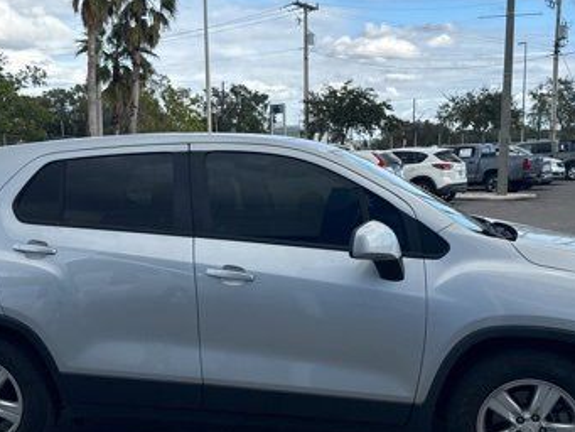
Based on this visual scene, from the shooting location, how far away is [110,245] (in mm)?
4116

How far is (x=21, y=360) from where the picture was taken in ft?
13.8

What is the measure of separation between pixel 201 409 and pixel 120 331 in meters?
0.57

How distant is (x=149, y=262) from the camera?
13.3ft

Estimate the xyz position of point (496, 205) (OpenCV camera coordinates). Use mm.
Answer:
(6251, -315, 24319)

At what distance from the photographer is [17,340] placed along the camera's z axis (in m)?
4.28

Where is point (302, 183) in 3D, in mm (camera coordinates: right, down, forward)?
(76, -162, 4071)

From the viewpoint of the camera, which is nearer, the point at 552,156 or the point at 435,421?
the point at 435,421

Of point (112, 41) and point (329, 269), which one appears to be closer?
point (329, 269)

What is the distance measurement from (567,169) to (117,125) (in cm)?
2228

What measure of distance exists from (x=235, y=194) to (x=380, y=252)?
34.4 inches

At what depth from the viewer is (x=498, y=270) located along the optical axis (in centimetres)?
376

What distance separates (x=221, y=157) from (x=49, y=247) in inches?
39.4

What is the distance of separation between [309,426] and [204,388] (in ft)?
1.82

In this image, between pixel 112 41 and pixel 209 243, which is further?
pixel 112 41

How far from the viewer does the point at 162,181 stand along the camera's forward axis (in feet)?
13.9

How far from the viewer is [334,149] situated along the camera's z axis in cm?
433

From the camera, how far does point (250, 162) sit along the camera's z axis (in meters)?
4.15

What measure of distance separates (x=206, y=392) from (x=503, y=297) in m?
1.53

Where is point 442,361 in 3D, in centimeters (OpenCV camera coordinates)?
(73, 68, 376)

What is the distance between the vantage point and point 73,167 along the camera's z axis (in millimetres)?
4356
